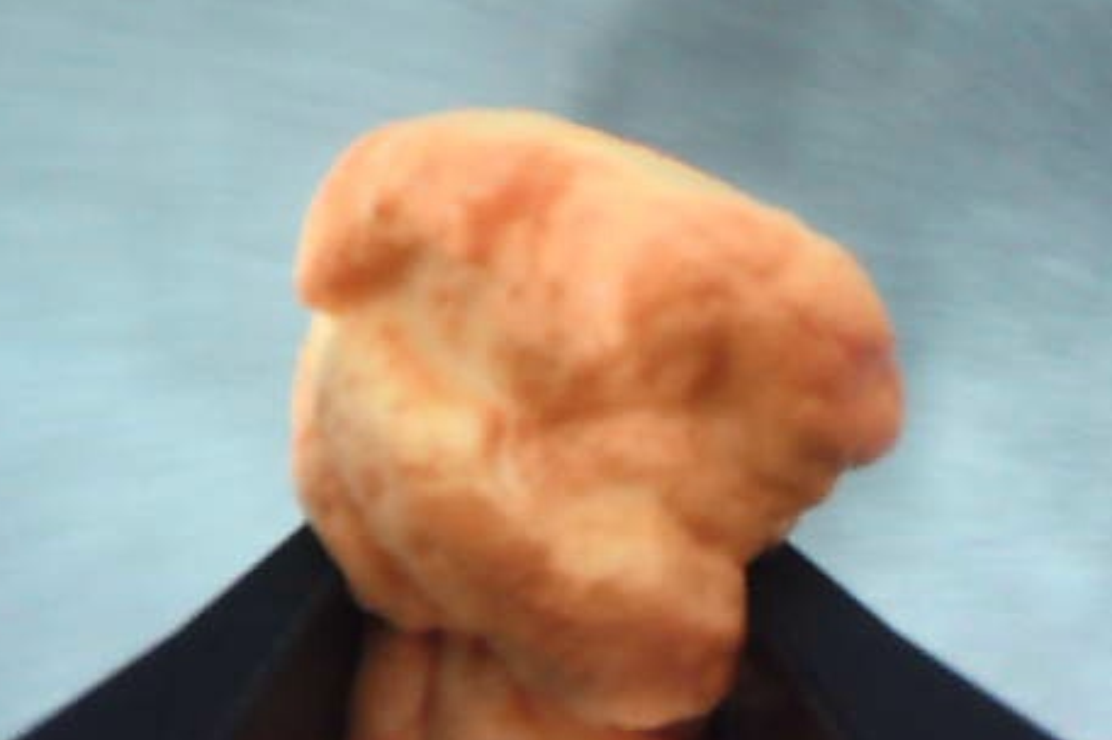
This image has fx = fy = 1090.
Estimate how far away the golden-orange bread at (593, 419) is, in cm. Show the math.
Actual size ~ 4.4 cm
Endpoints: (300, 265), (791, 523)
Apparent size = sqrt((791 - 300)**2 + (523 - 265)**2) = 555 px
Distance = focal length * actual size / apparent size = 1090 * 4.4 / 555 = 8.6 cm
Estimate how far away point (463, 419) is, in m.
0.08
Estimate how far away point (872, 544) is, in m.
0.17
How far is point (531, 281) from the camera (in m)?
0.08
